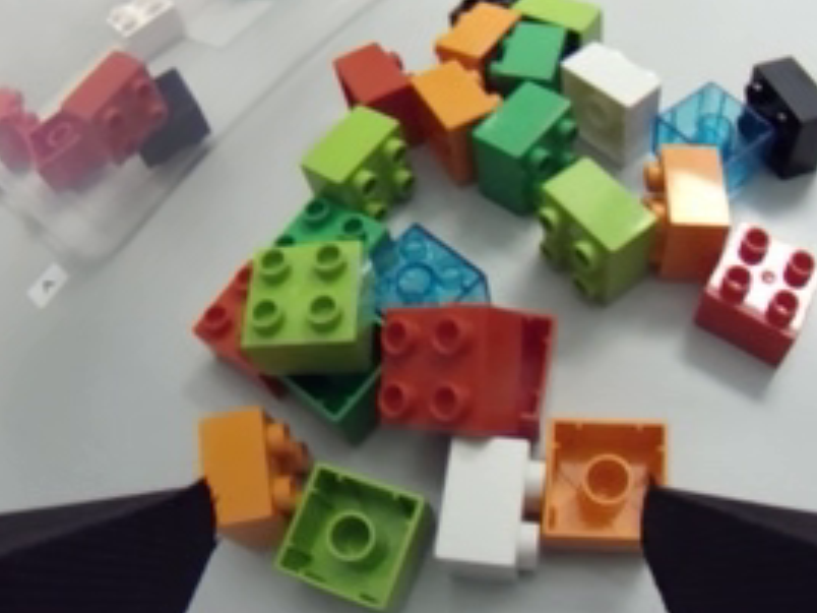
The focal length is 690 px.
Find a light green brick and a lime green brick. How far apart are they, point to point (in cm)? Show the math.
Light green brick: pixel (355, 163), depth ≈ 21.8 cm
Lime green brick: pixel (599, 224), depth ≈ 19.2 cm
Offset across the image ≈ 7.6 cm
Depth offset = 21.8 - 19.2 = 2.6 cm
Straight-line distance = √(offset across the image² + depth offset²) = √(7.6² + 2.6²) = 8.0 cm
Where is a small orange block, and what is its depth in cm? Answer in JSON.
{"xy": [254, 455], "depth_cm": 17.5}
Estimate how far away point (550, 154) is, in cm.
21.4
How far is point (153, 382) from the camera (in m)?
0.227
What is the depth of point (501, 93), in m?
0.237
